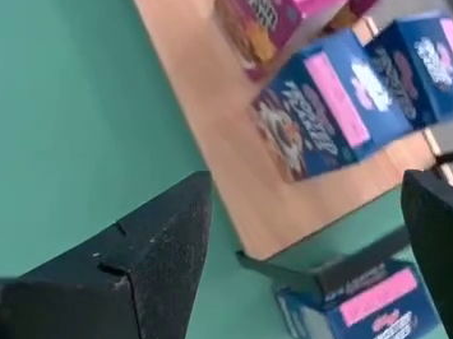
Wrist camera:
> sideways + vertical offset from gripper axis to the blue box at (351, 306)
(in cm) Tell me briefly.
It's 3.3 cm to the right and 14.2 cm down.
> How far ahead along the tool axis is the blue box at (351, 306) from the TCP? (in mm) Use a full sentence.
Projected onto the approach axis, the distance from the fingertips to the blue box at (351, 306) comes to 108 mm.
